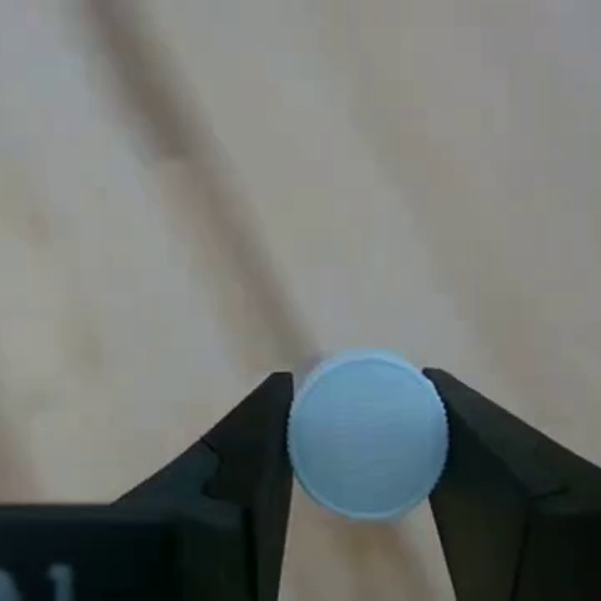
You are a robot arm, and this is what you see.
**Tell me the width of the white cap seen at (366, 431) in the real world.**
25 mm

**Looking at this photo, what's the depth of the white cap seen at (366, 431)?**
83 mm

